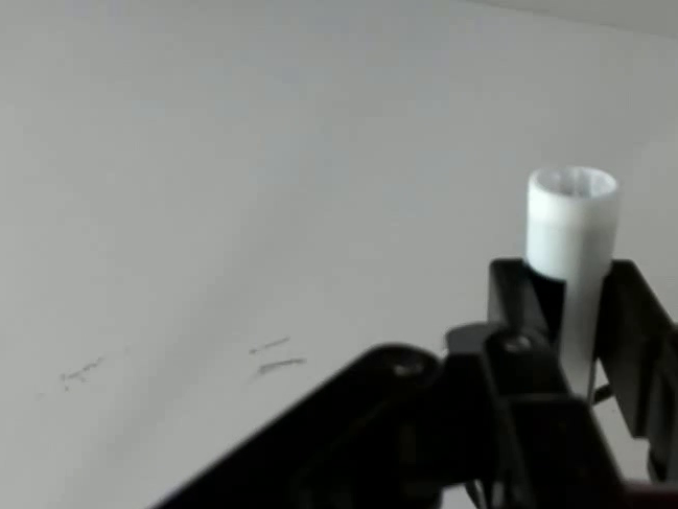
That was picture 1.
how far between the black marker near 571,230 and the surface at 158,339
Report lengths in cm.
16.6 cm
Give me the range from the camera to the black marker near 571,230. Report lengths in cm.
15.3 cm
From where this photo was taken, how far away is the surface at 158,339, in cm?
27.3 cm
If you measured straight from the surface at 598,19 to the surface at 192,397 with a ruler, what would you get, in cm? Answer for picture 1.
37.7 cm
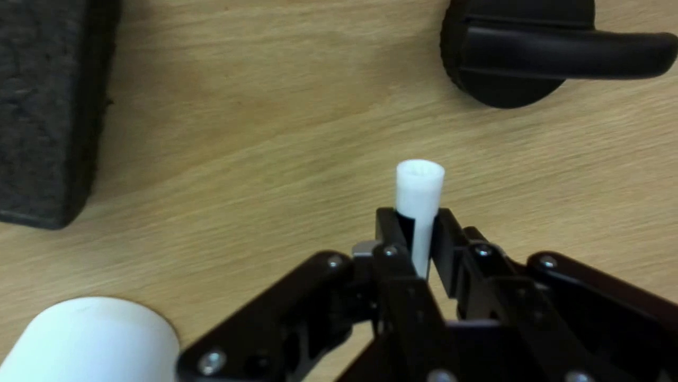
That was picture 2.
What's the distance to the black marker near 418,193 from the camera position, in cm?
15.5 cm
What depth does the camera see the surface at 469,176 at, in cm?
23.9 cm
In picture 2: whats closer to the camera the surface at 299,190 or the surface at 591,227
the surface at 299,190
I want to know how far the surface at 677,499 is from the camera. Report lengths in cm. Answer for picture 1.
9.1 cm
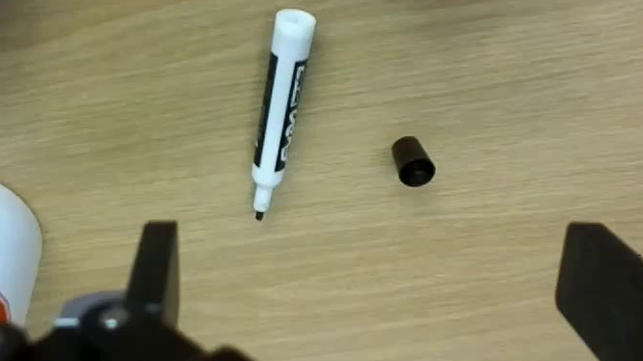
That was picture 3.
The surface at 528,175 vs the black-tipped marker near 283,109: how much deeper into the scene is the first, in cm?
7.0 cm
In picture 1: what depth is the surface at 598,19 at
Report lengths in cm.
48.8 cm
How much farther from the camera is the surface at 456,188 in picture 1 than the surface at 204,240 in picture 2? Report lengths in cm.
9.8 cm
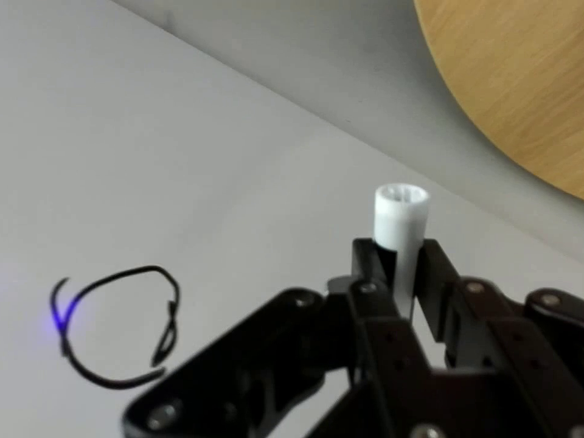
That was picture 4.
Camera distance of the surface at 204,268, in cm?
33.6 cm
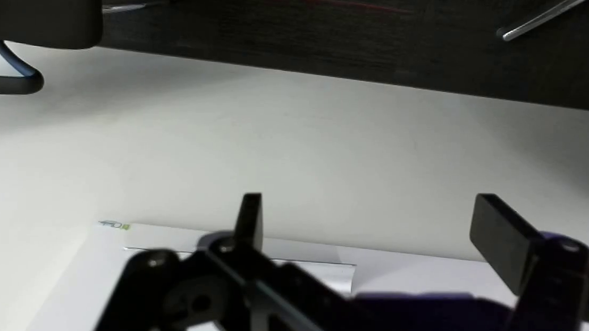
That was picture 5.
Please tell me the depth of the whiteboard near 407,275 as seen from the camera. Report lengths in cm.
59.7 cm
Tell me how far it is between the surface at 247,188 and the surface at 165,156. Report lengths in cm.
19.3 cm
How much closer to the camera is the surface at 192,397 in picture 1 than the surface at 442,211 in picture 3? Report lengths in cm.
16.0 cm
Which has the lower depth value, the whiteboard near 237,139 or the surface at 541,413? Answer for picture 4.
the surface at 541,413
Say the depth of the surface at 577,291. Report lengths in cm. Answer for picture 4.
46.8 cm
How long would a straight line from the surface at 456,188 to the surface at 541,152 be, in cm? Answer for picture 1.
4.9 cm
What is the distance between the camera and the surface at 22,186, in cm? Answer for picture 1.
33.4 cm
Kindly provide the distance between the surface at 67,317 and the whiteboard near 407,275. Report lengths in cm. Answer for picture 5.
46.7 cm
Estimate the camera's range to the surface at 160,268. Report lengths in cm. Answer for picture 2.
23.3 cm
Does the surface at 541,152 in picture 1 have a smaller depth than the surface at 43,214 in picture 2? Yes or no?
no
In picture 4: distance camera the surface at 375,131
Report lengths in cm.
56.4 cm
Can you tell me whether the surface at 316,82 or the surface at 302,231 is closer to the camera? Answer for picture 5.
the surface at 302,231
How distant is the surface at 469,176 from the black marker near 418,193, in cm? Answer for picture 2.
9.7 cm
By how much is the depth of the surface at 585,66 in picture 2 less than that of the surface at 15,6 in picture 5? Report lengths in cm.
65.3 cm
